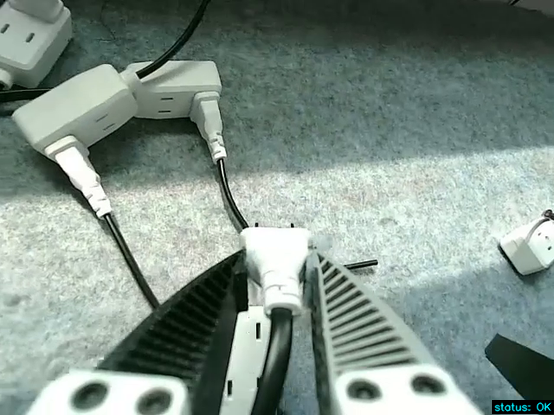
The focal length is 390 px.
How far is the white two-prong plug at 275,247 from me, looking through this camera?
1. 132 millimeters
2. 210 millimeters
1
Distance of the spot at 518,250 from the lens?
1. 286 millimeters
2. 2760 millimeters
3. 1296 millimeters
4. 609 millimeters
1
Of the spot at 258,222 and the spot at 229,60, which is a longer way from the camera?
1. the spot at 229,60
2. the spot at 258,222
1
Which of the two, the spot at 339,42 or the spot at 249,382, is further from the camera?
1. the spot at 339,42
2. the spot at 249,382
1
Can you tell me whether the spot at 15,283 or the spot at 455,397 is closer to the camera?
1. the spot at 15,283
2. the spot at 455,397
2
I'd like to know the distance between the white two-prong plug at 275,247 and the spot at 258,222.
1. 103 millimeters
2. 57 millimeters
1
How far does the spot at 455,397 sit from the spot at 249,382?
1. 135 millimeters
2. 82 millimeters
1
